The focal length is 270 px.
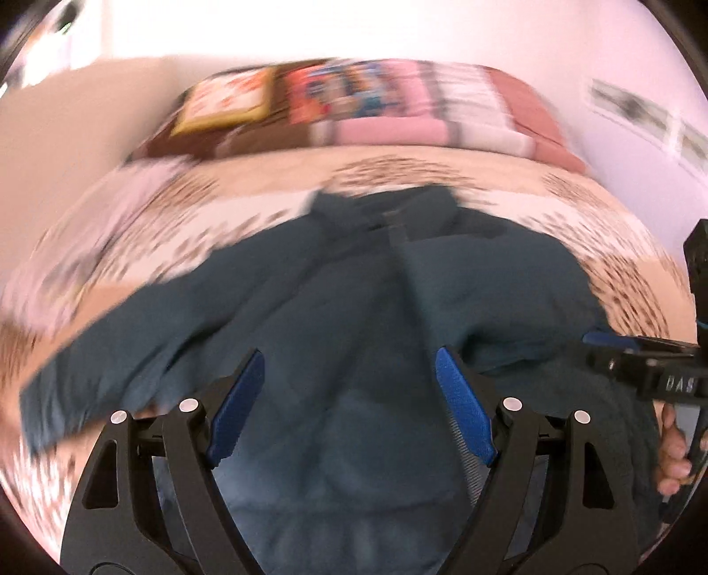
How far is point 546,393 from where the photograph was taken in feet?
0.603

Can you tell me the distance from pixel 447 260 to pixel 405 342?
0.096 m

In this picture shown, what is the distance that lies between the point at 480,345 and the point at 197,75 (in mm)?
1655

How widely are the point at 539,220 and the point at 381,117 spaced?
58.3cm

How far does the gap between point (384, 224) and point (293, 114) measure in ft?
2.216

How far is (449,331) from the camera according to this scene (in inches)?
8.47

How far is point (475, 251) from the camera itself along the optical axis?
28.4 centimetres

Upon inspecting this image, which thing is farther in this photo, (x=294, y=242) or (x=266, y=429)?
(x=294, y=242)

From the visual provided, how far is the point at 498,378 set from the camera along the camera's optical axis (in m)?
0.205

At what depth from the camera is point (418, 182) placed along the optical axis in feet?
1.763

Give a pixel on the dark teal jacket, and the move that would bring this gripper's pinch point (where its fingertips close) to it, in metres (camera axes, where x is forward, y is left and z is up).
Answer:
[354,319], offset (0.125, -0.004, -0.001)

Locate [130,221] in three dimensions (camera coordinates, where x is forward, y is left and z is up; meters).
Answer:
(0.473, 0.523, 0.145)

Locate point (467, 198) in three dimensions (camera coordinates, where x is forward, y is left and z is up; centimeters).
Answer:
(49.1, -23.9, 16.9)

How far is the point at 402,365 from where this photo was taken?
0.734 ft

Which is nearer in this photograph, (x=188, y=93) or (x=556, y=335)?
(x=556, y=335)

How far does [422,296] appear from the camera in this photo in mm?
236

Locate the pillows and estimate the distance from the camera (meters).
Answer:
[354, 102], 0.752 meters

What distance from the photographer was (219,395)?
0.241ft

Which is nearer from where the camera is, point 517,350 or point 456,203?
point 517,350
